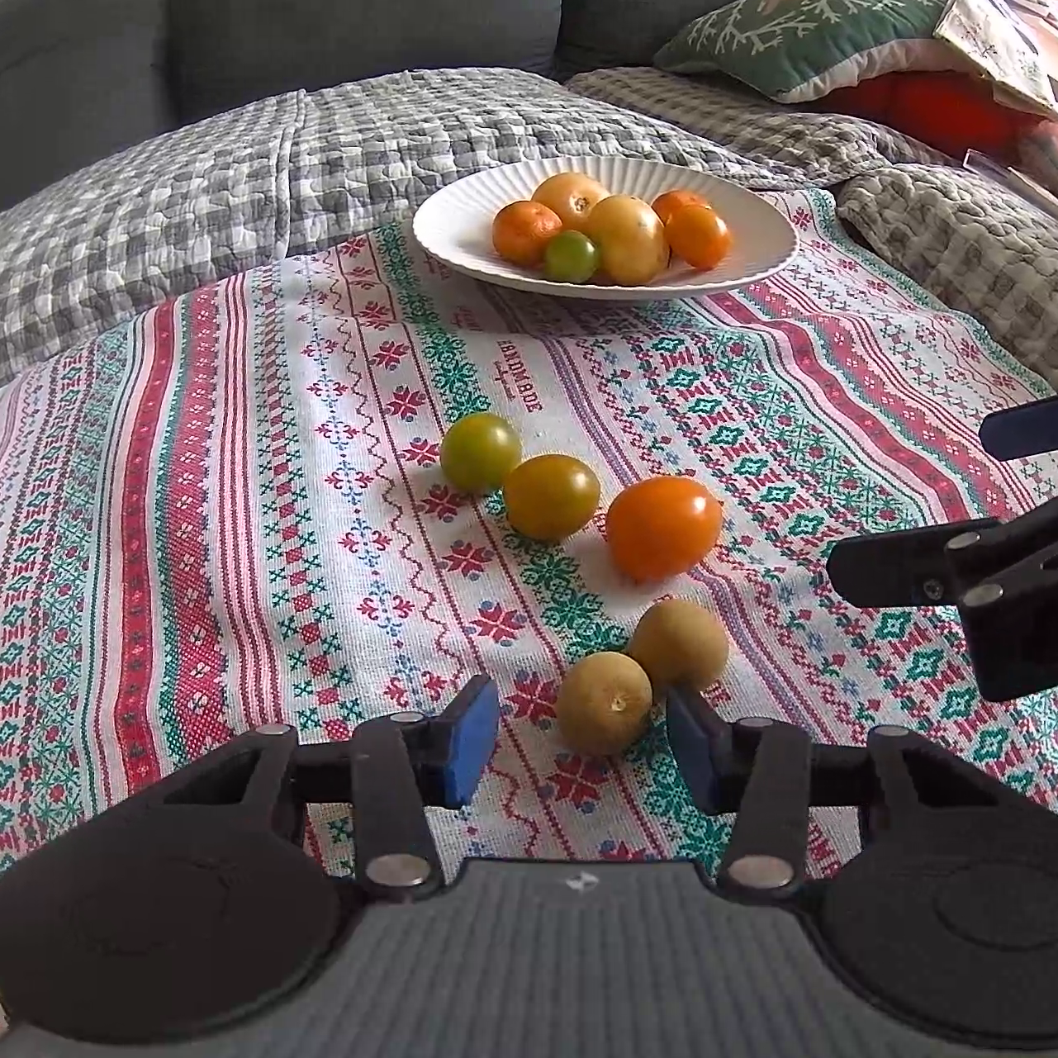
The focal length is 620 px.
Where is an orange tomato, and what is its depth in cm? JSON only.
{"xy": [664, 527], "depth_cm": 18.6}
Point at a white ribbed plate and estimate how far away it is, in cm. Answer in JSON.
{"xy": [467, 233], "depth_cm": 30.7}
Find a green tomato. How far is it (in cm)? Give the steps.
Pixel: (478, 450)
Endpoints: (453, 485), (506, 418)
Size in the image = sqrt((506 - 453)^2 + (485 - 418)^2) = 85 px
True size ≈ 3.0 cm
Depth = focal length * true size / size in the image = 620 * 3.0 / 85 = 21.9 cm
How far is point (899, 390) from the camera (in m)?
0.27
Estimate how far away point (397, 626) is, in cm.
17.8
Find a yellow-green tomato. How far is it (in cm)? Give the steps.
Pixel: (552, 495)
Endpoints: (508, 522), (593, 470)
Size in the image = sqrt((593 - 508)^2 + (522 - 470)^2) = 100 px
True size ≈ 3.2 cm
Depth = focal length * true size / size in the image = 620 * 3.2 / 100 = 19.8 cm
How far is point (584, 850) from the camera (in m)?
0.14
